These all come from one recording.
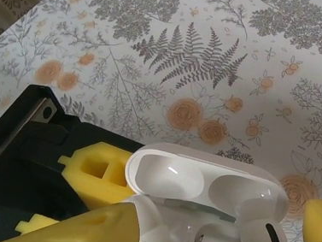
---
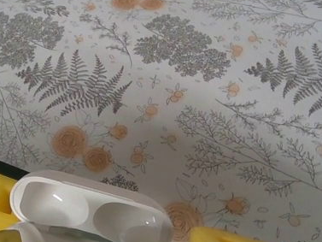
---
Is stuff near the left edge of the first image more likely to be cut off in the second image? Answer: Yes.
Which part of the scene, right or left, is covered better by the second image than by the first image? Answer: Right.
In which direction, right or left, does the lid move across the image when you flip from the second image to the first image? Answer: Right.
